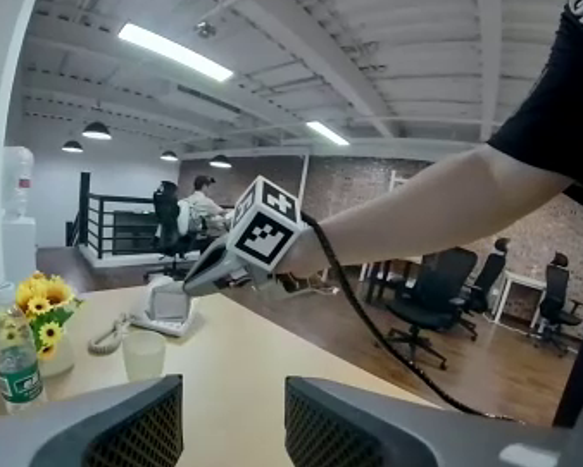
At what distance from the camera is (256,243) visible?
0.971 feet

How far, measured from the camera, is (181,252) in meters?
2.785

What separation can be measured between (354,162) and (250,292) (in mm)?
3405

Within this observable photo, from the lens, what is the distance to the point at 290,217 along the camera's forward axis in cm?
30.0

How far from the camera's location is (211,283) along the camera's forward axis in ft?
1.107

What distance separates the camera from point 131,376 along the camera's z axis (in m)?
0.353

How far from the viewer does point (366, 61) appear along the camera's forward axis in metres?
2.904

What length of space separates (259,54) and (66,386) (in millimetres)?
3647

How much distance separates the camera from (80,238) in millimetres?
3210

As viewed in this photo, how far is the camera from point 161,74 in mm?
2836

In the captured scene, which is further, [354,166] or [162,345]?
[354,166]

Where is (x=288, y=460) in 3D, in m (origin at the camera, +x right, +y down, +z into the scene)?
(0.014, 0.340, 0.314)

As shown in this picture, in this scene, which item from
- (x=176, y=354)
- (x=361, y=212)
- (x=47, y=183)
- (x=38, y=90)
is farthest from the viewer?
(x=47, y=183)

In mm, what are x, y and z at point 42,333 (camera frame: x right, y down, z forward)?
(-374, 150, 264)

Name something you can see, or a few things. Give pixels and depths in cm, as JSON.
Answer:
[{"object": "small translucent cup", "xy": [142, 355], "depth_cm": 35.6}]

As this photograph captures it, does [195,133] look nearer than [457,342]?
No

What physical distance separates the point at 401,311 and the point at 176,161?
17.369 ft

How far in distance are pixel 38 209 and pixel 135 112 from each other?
2.785 meters
